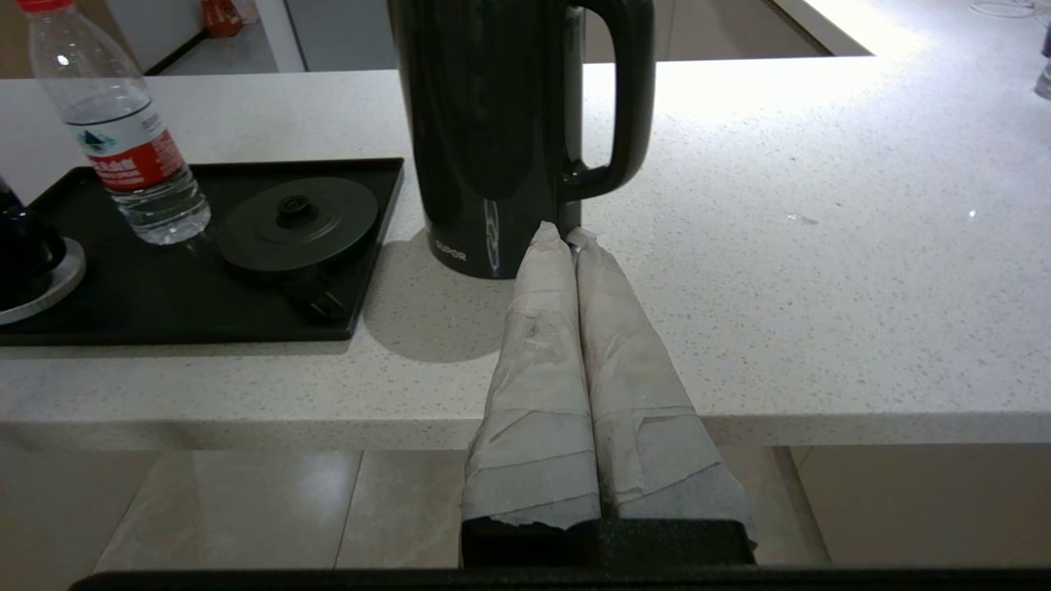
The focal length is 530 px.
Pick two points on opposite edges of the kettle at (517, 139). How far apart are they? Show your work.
Real span: about 16.3 cm
Opposite edges: (412, 139), (648, 139)
Apparent span = 648 - 412 = 236 px
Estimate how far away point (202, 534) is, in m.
1.17
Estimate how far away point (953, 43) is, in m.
0.73
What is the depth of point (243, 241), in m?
0.45
